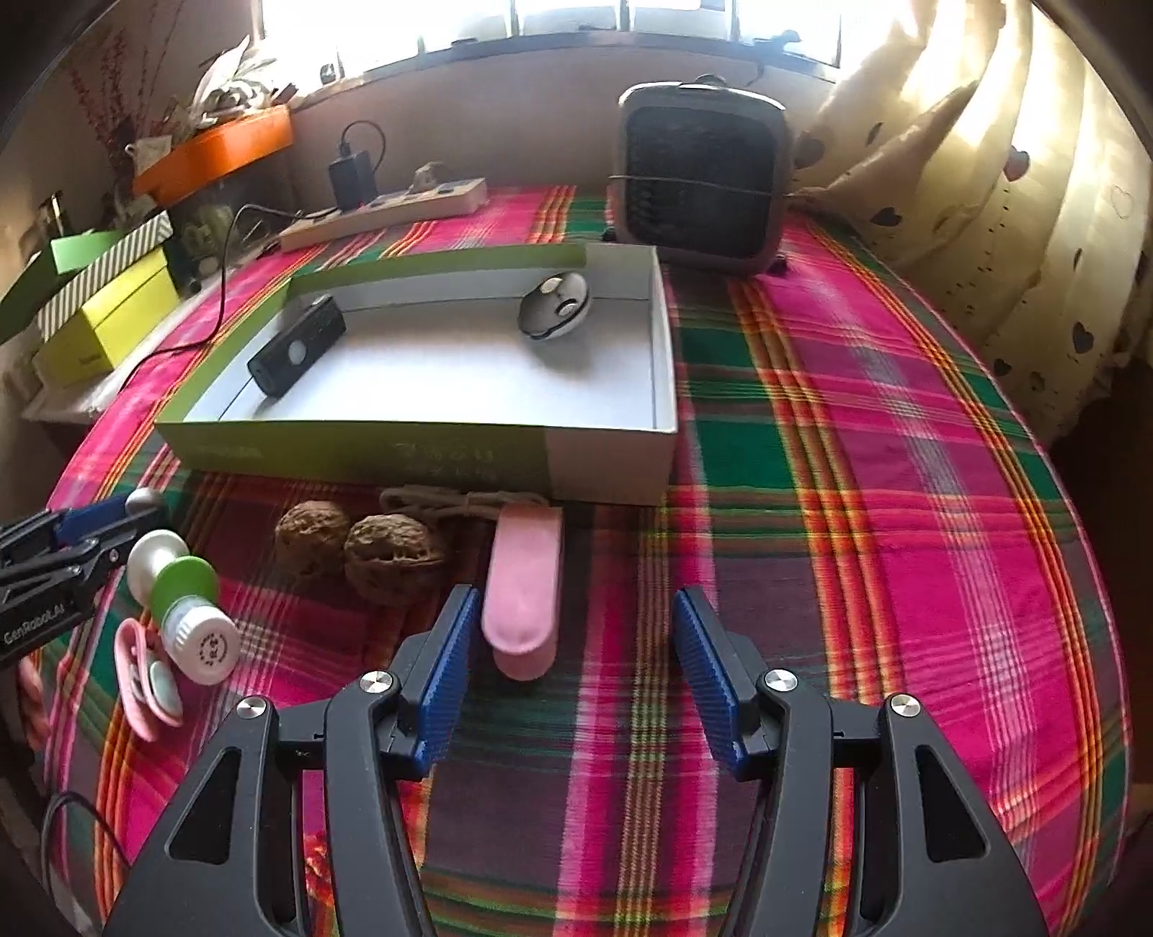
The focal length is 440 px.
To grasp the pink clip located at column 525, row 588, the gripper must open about 0.019 meters.
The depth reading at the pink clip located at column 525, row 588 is 0.106 meters.
